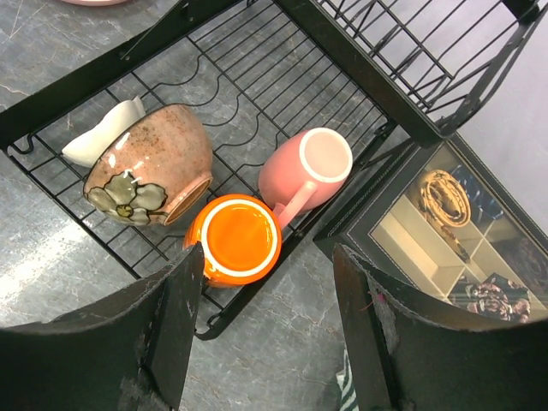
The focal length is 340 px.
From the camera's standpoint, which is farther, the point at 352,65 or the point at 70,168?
the point at 70,168

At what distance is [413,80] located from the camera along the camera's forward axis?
0.539 m

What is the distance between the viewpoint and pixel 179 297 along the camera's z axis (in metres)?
0.110

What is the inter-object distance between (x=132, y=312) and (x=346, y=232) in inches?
12.54

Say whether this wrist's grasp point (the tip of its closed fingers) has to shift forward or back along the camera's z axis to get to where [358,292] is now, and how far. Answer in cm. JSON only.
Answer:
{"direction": "back", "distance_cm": 4.1}

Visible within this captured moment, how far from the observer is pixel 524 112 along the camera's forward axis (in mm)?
464

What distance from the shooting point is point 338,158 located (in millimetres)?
332

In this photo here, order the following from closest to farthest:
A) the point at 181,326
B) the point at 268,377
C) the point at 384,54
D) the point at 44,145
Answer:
the point at 181,326 < the point at 44,145 < the point at 268,377 < the point at 384,54

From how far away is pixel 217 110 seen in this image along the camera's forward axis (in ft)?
1.440

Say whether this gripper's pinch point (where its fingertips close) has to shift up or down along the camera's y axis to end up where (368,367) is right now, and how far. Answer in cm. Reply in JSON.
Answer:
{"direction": "down", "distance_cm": 2.7}

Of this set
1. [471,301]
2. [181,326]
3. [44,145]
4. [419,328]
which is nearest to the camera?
[419,328]

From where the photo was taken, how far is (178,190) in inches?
11.37

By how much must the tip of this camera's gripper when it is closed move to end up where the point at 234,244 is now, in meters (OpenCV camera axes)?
(-0.032, 0.013, 0.151)

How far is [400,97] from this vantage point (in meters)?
0.215

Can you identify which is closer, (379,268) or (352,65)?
(352,65)

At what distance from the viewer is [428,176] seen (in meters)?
0.436

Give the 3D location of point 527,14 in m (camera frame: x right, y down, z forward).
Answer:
(0.228, -0.171, 0.298)

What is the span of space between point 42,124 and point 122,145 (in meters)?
0.155

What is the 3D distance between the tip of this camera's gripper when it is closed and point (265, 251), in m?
0.158

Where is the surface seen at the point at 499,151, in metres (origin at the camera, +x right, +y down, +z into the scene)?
(0.360, -0.086, 0.525)

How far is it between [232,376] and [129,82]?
36.8 cm

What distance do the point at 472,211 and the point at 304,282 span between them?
0.817 ft

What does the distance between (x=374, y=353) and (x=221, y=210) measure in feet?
0.736

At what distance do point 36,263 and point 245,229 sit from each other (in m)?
0.224

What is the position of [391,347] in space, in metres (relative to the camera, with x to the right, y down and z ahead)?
(0.028, 0.034, 0.079)

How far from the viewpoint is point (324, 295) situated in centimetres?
43.0

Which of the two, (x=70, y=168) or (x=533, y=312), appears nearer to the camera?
(x=70, y=168)
